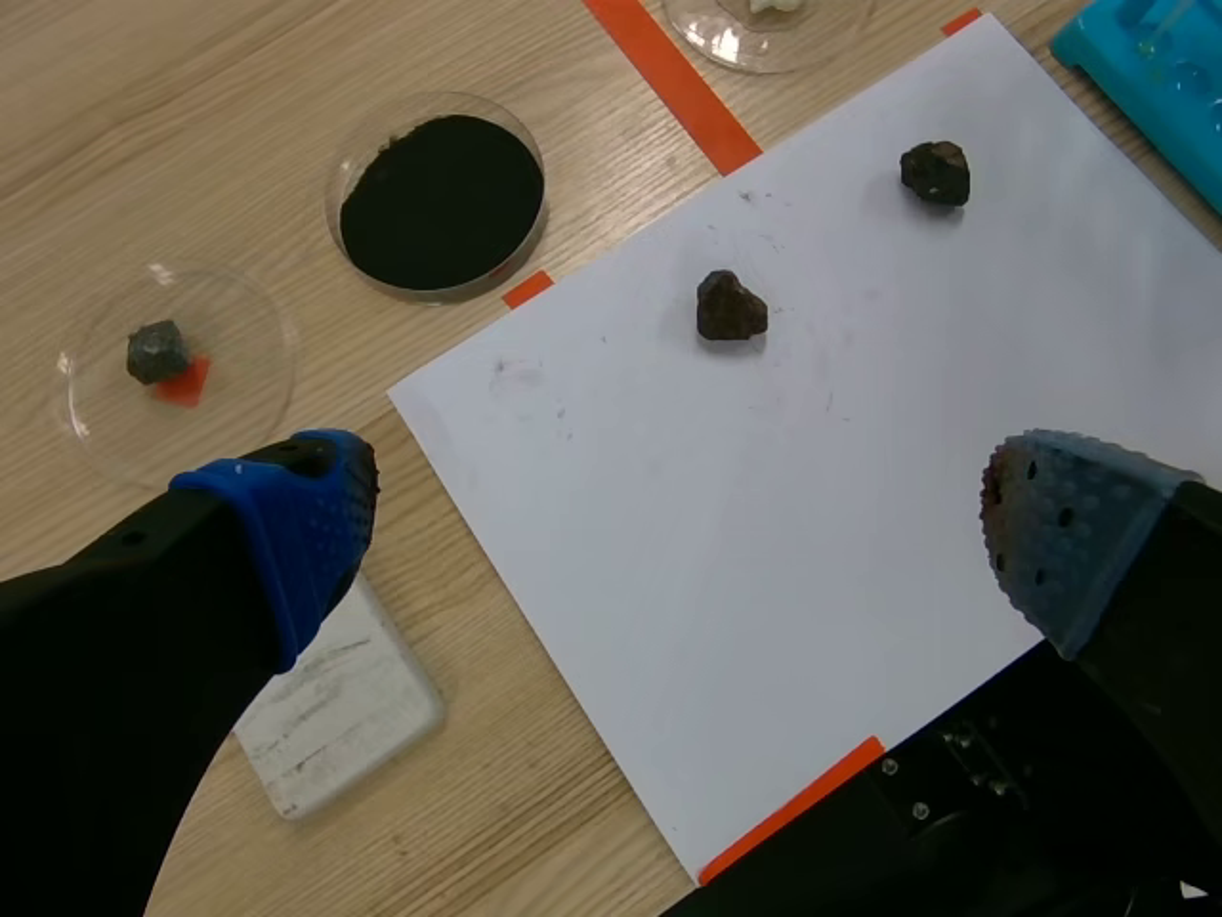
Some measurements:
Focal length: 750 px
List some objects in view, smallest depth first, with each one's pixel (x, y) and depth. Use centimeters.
dark brown rock: [157, 352], 27.4 cm
dark brown rock: [726, 310], 27.4 cm
white paper sheet: [724, 470], 27.8 cm
dark brown rock: [938, 172], 28.2 cm
petri dish: [233, 400], 29.2 cm
black powder: [445, 203], 30.5 cm

